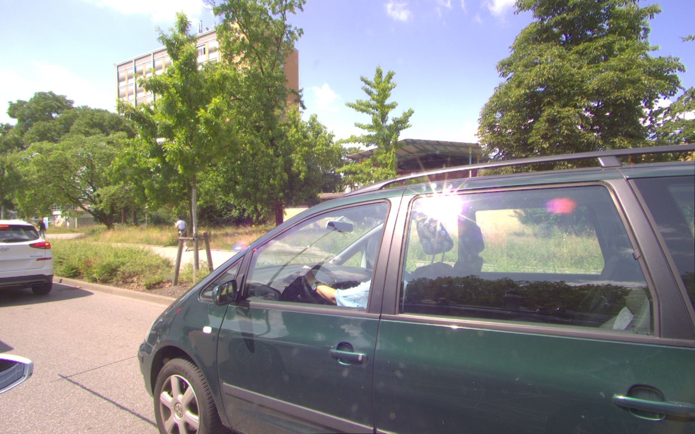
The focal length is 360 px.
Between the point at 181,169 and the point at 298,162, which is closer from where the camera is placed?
the point at 181,169

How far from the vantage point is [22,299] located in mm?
7356

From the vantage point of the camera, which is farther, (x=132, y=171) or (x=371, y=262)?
(x=132, y=171)

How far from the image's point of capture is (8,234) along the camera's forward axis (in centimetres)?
775

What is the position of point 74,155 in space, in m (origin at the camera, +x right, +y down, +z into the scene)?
(-21.96, -5.27, 28.57)

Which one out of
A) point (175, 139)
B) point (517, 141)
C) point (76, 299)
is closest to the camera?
point (175, 139)

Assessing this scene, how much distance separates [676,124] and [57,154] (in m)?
36.6

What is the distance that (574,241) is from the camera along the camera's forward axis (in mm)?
1340

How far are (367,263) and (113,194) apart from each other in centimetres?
2873

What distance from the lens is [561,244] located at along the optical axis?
1.32 metres

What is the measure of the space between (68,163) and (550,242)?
3323 centimetres

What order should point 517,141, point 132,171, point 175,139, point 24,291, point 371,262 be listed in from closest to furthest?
1. point 371,262
2. point 175,139
3. point 24,291
4. point 517,141
5. point 132,171

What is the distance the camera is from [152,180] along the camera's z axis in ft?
57.7

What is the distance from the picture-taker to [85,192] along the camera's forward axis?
28.4m

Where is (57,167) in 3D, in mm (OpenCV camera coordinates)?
(-20673, -3813, 25329)

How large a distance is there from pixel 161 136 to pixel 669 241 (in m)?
8.09

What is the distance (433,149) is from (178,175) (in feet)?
143

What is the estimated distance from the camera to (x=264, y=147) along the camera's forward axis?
29.6ft

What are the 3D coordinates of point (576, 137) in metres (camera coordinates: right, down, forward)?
(7.74, -2.81, 12.03)

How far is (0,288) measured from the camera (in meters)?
7.10

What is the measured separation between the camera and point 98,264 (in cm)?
897

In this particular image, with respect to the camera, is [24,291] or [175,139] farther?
[24,291]

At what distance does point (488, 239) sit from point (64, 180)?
37.9m
